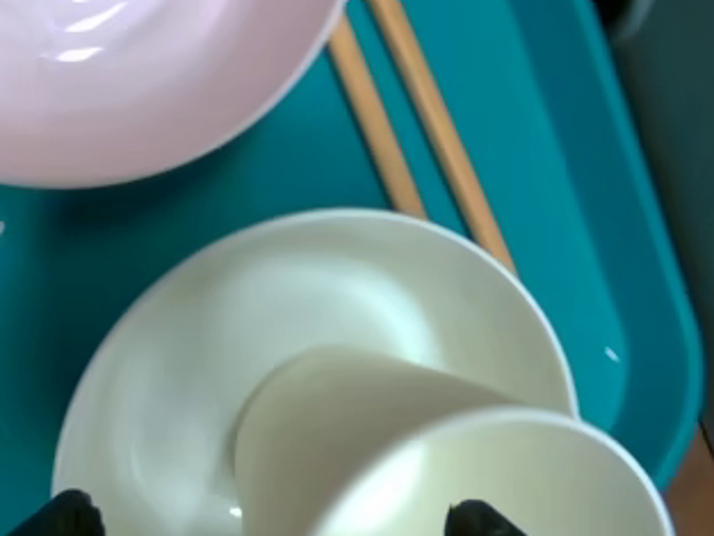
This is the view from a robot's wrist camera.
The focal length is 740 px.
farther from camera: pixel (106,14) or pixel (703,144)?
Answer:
pixel (703,144)
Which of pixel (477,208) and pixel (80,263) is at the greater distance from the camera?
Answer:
pixel (477,208)
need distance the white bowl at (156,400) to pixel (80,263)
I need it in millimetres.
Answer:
41
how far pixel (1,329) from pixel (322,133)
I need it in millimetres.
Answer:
99
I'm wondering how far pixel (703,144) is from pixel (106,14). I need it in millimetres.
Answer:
160
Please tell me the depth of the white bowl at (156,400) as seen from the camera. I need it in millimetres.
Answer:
177
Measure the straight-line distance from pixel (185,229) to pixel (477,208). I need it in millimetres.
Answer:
83
